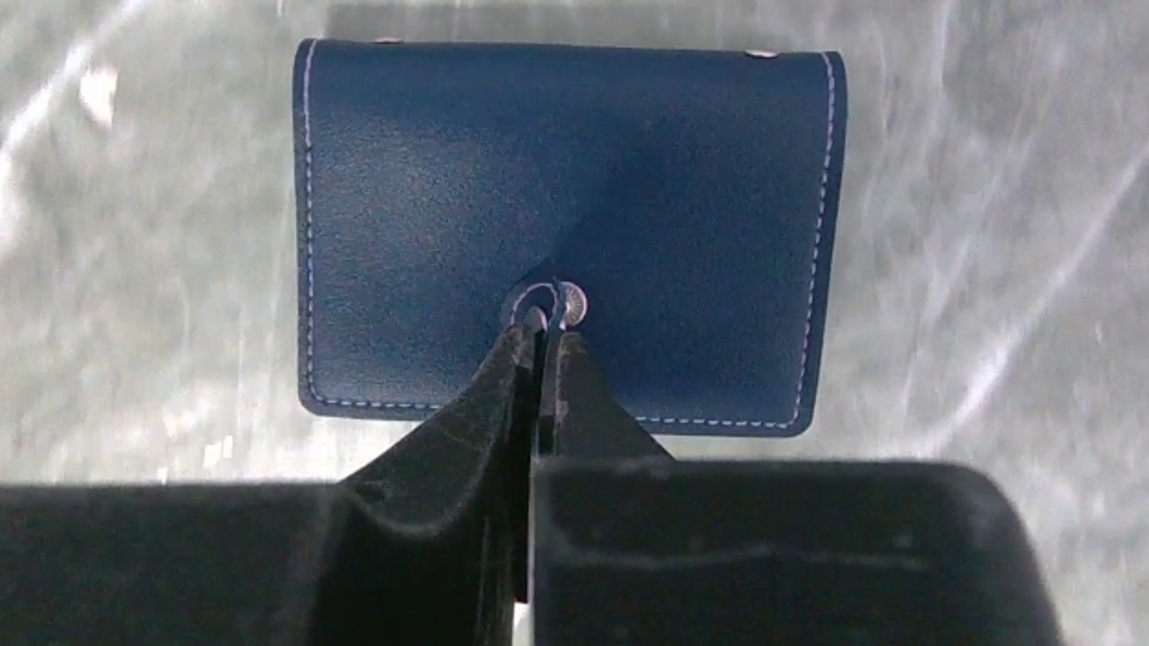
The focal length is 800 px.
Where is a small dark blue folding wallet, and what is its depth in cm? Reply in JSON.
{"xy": [518, 171], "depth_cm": 16.2}
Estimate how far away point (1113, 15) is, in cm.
16.7
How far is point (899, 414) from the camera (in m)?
0.186
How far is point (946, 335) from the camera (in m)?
0.182
